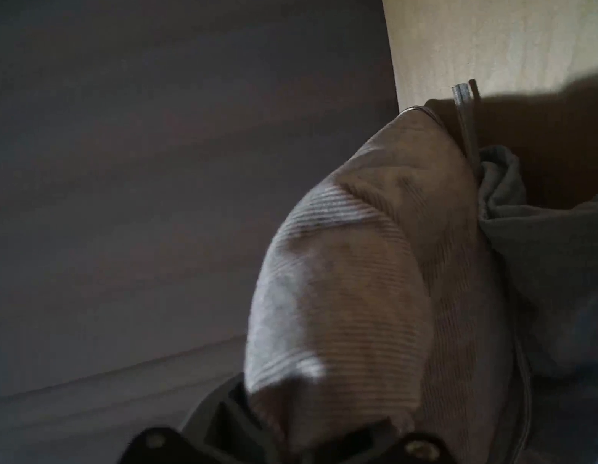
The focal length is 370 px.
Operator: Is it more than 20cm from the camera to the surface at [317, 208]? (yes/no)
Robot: no
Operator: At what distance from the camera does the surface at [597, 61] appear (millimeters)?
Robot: I'd estimate 128mm.
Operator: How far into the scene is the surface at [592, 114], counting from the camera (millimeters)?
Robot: Maybe 139mm.
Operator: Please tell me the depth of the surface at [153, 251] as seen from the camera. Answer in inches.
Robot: Approximately 31.1in.
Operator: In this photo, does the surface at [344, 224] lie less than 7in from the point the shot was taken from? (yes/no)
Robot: yes
